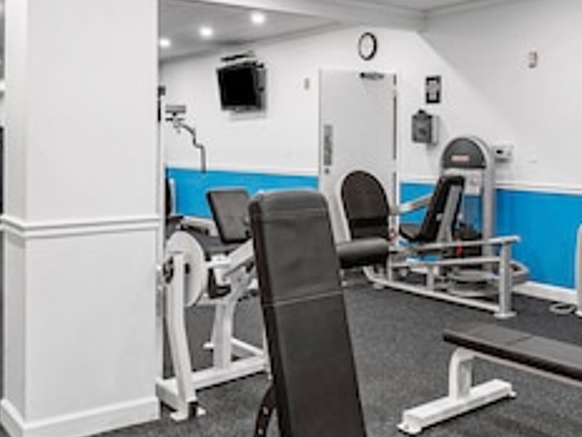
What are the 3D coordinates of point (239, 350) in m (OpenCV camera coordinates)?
(-0.30, 0.81, 4.87)

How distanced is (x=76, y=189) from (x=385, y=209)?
375 centimetres

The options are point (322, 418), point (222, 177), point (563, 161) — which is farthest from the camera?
point (222, 177)

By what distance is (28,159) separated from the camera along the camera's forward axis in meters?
3.38

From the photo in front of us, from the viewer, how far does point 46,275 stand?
3.47 meters

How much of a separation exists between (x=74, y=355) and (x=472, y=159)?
422 centimetres

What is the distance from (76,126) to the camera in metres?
3.47

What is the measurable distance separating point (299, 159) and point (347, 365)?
7.19 meters

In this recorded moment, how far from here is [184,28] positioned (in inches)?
353

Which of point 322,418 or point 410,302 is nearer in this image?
point 322,418

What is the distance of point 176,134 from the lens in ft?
39.3

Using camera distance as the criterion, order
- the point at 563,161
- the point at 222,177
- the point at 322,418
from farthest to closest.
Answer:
the point at 222,177 → the point at 563,161 → the point at 322,418

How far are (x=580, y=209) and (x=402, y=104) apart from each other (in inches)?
92.1

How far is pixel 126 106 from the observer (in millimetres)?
3594

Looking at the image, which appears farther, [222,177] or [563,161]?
[222,177]

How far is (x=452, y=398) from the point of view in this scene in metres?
3.72

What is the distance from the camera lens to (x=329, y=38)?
8.65 m

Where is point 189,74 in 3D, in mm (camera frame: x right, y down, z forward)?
(-1539, -2278, 11393)

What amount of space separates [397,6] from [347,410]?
5707 millimetres

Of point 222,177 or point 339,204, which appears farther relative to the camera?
point 222,177

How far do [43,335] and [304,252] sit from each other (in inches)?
70.8

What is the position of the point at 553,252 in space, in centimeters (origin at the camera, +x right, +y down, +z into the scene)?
(233, 28, 638)

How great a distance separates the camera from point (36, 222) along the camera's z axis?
11.2 ft
